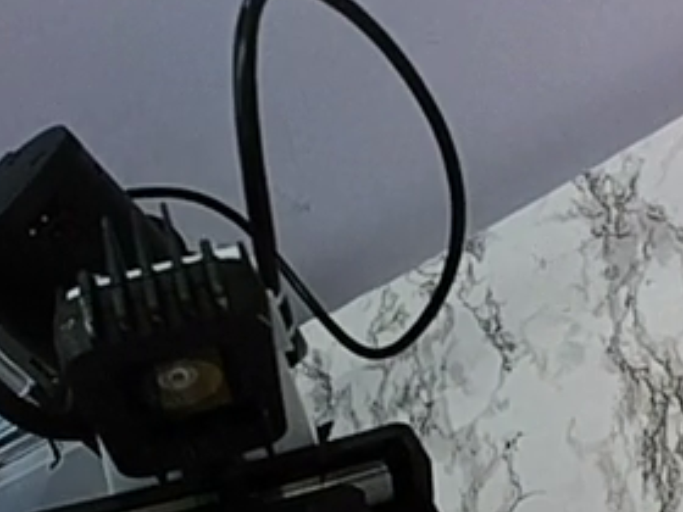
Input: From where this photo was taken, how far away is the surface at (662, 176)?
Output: approximately 65.7 cm
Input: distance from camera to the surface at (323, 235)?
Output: approximately 81.3 cm
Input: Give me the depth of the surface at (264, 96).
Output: approximately 73.3 cm
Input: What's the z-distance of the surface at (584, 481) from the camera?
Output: approximately 49.2 cm
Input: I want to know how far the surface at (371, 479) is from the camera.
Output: approximately 19.9 cm
